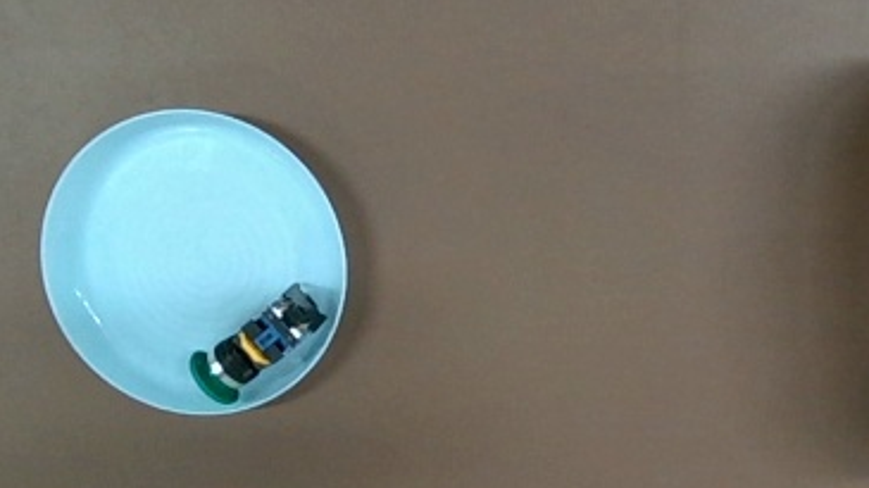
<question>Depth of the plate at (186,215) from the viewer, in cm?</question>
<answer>Roughly 56.1 cm.</answer>
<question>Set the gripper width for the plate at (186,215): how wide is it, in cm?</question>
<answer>18.7 cm</answer>
